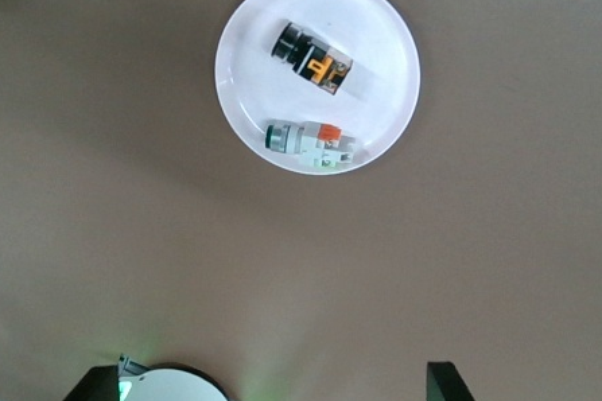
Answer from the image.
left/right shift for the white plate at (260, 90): Left by 30 mm
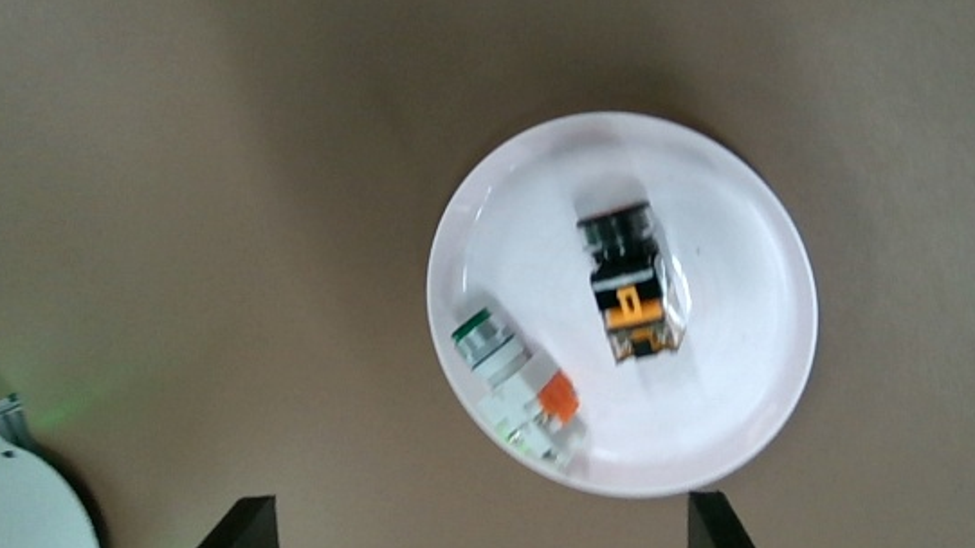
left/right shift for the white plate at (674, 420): Right by 84 mm
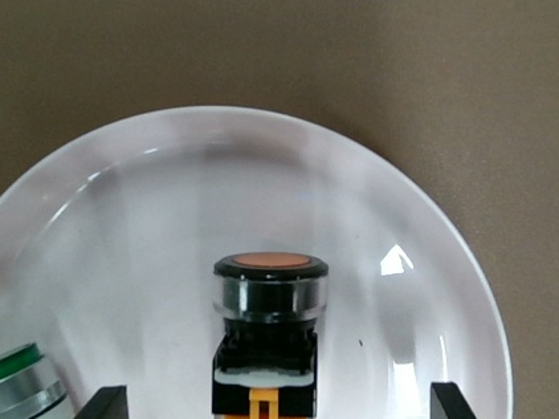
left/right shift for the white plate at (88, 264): Left by 66 mm
